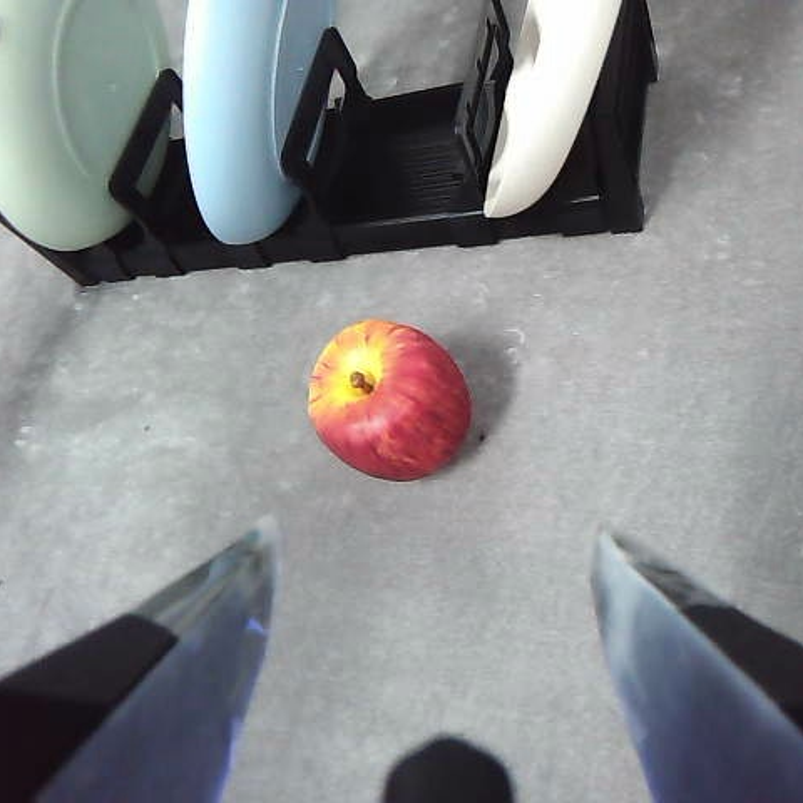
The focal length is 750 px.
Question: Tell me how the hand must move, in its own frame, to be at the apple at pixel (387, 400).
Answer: left by 2.0cm, down by 4.3cm, forward by 18.0cm

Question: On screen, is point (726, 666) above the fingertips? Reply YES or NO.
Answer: NO

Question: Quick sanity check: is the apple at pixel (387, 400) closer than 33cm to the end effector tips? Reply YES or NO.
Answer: YES

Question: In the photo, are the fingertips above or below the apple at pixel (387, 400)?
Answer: below

